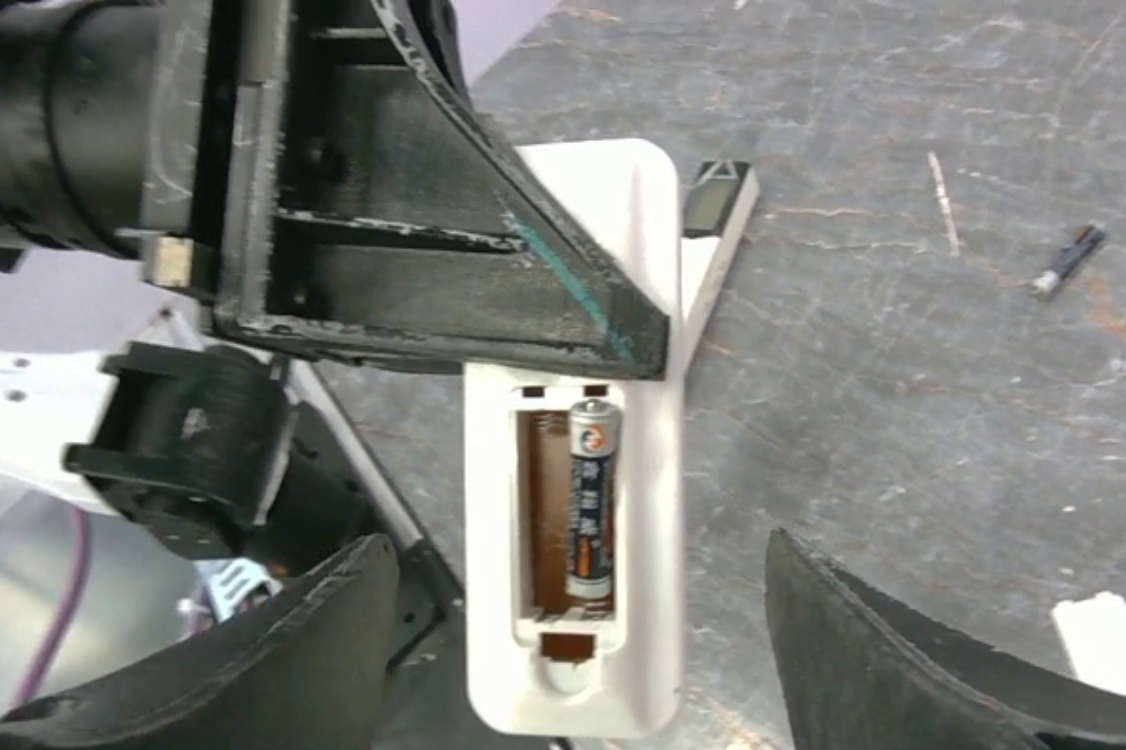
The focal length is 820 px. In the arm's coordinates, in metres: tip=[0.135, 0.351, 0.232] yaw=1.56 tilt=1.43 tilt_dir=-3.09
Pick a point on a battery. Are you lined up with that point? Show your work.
Battery: pixel (593, 416)
Where the gripper would land, going straight down: (639, 607)
Gap right in the image ≈ 0.000 m
Gap up in the image ≈ 0.034 m
Image right, in the arm's axes = (cos(yaw), sin(yaw)) = (cos(1.56), sin(1.56)) = (0.011, 1.000)
Image up, in the arm's axes = (-sin(yaw), cos(yaw)) = (-1.000, 0.011)
Move = gap right × image right + gap up × image up = 0.000 × (0.011, 1.000) + 0.034 × (-1.000, 0.011) = (-0.034, 0.000) m
Target = tip + move = (0.135, 0.351) + (-0.034, 0.000) = (0.101, 0.351) m
Length of the move = √((-0.034)² + 0.000²) = 0.034 m
Lined up (within 0.02 m)? 0.034 ≥ 0.02, so no
